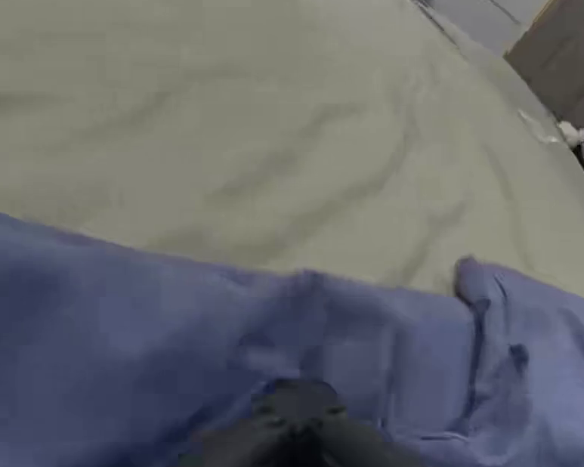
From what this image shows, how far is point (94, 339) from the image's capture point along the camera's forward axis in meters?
0.11

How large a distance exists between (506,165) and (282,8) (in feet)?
0.96

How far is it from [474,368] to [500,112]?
0.53m

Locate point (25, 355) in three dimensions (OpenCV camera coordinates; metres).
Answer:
(-0.072, 0.034, 0.101)

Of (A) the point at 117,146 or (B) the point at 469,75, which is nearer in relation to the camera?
(A) the point at 117,146

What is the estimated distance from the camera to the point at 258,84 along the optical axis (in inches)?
10.08

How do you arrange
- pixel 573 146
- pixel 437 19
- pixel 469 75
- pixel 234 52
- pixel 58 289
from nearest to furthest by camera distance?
pixel 58 289
pixel 234 52
pixel 469 75
pixel 573 146
pixel 437 19

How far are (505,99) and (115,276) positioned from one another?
0.76 metres

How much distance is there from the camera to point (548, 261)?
344 millimetres

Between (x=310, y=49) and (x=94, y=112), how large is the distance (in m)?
0.22

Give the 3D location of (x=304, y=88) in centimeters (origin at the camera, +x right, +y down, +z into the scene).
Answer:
(0.8, -10.1, 28.6)

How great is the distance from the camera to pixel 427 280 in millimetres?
225

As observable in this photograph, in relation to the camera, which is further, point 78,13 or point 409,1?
point 409,1

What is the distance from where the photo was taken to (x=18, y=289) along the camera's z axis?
0.10 metres

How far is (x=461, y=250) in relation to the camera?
265 mm

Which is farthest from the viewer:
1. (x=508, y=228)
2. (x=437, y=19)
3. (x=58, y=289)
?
(x=437, y=19)

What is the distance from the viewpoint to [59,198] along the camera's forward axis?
13.8cm

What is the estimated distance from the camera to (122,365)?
10.9 centimetres

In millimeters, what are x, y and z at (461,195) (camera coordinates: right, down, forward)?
(133, -29, 318)

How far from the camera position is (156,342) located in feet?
0.38

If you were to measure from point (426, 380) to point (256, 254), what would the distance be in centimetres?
8.3

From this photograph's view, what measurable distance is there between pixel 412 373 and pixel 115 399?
0.10 m
